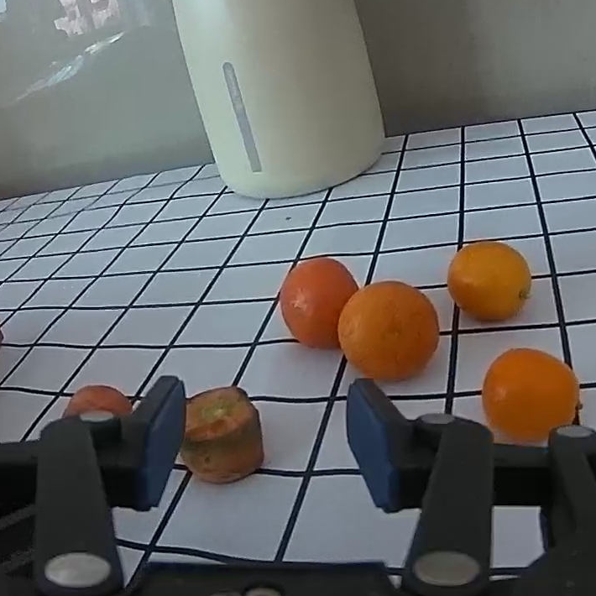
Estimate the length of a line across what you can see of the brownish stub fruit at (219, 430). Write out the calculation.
Real size ≈ 3.6 cm
Endpoints: (215, 388), (225, 483)
Size in pixels = √((225 − 215)² + (483 − 388)²) = 96 px
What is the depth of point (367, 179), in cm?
44.7
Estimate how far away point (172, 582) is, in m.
0.055
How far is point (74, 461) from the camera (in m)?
0.079
